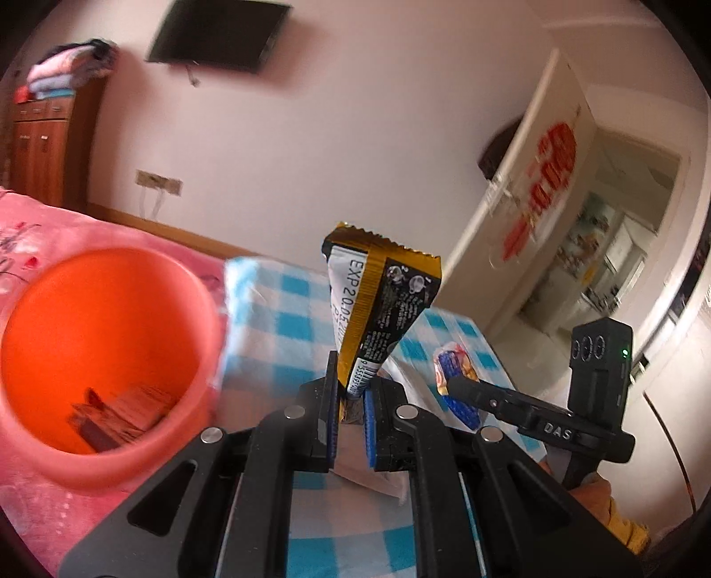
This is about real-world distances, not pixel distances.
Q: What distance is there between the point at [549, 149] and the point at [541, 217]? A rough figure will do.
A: 44 centimetres
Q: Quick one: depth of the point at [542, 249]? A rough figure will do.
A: 154 centimetres
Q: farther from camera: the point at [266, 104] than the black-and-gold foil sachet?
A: Yes
